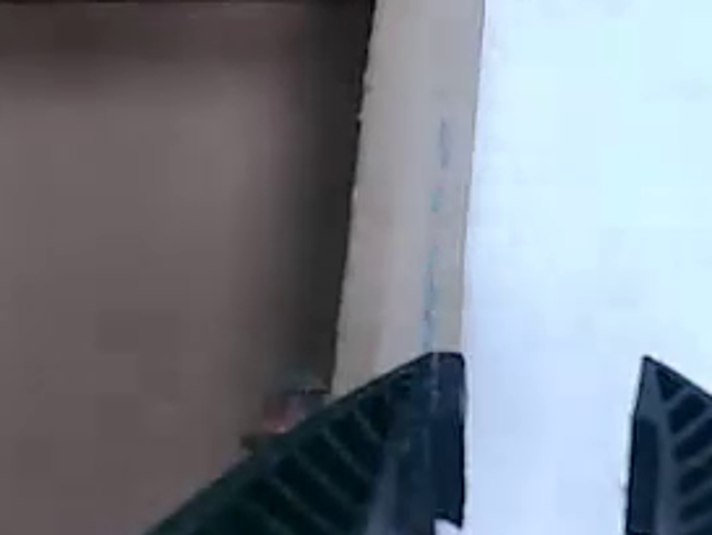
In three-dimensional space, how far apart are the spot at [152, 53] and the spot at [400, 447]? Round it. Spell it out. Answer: Twelve centimetres
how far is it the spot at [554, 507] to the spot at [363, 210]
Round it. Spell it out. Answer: Six centimetres
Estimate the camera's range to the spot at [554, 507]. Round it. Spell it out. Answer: Eighteen centimetres
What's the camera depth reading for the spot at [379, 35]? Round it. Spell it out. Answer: Fifteen centimetres
